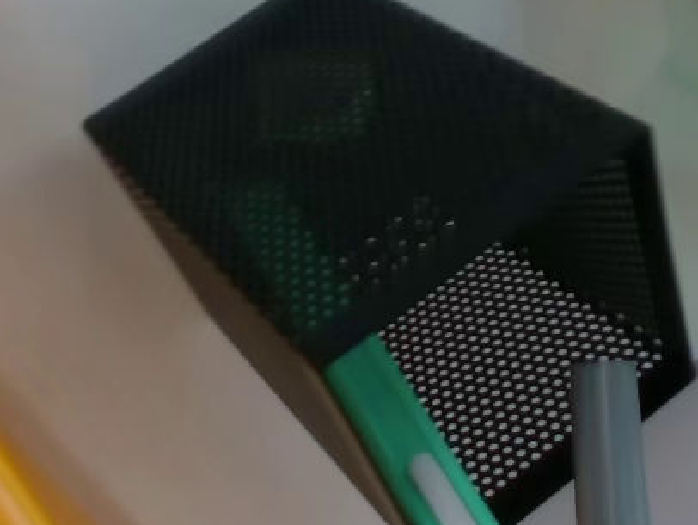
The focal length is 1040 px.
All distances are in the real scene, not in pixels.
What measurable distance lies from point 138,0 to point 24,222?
57mm

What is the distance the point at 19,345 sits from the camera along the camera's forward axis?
0.257 meters

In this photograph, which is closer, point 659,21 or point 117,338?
point 117,338

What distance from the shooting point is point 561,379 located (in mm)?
227

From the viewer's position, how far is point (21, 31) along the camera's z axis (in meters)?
0.224

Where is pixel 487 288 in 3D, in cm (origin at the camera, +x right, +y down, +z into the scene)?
(3.4, 0.6, 25.2)

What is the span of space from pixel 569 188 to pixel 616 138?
0.012 metres

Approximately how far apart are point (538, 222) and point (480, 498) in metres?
0.064

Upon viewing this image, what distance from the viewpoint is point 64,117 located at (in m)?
0.237

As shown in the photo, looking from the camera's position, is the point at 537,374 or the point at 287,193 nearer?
the point at 287,193

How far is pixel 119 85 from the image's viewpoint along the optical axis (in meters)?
0.241

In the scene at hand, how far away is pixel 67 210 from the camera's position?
248 millimetres

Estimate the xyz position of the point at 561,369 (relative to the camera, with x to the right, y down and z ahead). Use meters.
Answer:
(0.047, 0.024, 0.229)

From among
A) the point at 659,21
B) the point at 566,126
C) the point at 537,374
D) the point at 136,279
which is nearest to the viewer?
the point at 566,126

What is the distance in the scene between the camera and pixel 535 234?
23.9 centimetres

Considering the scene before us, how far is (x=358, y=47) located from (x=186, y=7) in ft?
0.149

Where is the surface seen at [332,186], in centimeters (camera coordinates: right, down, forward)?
(-0.3, -1.4, 19.1)

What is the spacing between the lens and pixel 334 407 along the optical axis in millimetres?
172

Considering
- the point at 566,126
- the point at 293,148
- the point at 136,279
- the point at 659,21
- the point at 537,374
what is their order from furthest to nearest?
the point at 659,21 > the point at 136,279 > the point at 537,374 > the point at 293,148 > the point at 566,126

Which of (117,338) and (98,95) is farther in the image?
(117,338)

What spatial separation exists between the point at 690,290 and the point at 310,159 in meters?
0.204

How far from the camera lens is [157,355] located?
0.919 ft
